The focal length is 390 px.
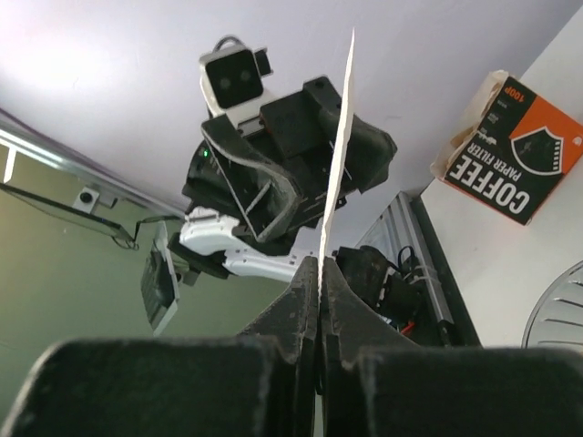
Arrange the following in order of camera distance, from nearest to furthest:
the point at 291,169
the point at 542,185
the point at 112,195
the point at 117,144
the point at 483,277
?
the point at 291,169 < the point at 542,185 < the point at 483,277 < the point at 117,144 < the point at 112,195

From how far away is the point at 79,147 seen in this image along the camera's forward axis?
0.829m

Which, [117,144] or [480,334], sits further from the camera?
[117,144]

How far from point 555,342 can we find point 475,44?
61.7 cm

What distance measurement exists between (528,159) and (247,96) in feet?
1.089

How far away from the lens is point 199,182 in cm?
38.5

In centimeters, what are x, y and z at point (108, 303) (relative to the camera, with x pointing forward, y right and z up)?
(117.5, -52.4, -24.6)

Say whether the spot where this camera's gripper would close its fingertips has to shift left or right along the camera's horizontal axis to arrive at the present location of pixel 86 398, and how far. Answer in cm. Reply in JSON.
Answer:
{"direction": "left", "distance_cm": 2.7}

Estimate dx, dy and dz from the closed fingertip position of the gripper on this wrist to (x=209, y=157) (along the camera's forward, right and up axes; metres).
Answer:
(0.228, -0.088, 0.074)

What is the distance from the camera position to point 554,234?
421mm

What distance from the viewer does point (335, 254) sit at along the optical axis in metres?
0.576

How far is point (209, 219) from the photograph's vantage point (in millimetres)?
563

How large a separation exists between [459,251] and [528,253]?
4.99 inches

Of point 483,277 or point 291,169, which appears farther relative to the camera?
point 483,277

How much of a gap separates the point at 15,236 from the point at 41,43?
0.560m

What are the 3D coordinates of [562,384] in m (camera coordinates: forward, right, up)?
(0.029, 0.022, -0.013)

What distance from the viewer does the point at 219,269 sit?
65.3 centimetres

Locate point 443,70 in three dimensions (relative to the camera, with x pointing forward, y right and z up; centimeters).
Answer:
(69.7, 27.8, 27.2)

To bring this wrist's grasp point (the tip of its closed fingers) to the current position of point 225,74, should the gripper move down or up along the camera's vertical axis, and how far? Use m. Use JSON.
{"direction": "up", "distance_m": 0.132}

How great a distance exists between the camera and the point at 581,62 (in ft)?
1.654

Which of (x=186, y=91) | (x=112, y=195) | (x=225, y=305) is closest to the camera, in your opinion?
(x=186, y=91)

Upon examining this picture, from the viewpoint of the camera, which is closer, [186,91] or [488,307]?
[488,307]

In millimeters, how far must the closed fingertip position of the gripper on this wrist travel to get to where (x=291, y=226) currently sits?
140

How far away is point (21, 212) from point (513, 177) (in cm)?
109.9

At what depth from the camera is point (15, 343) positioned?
1.275 meters

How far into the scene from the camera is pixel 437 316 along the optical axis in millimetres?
530

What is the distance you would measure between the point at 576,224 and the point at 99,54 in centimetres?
78.8
